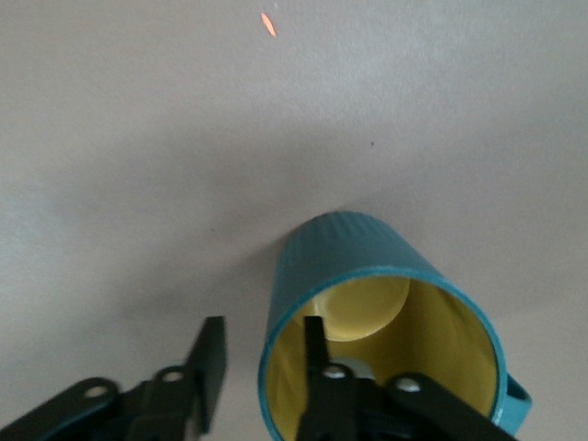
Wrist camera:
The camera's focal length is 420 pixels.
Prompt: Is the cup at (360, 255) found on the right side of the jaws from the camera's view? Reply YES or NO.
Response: YES

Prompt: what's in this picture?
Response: A blue mug with a yellow inside lies on its side on a plain grey-white surface, with a black gripper's jaws at the bottom of the frame.

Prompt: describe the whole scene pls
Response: The view looks out past two black gripper jaws with metal screws, one of them overlapping the open mouth of a mug on its side. The mug is blue outside and yellow inside, with its handle at the lower right. The surface around it is plain and pale, with soft shadows and a small orange fleck near the top.

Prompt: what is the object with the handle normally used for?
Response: It's for drinking, usually hot drinks like coffee or tea.

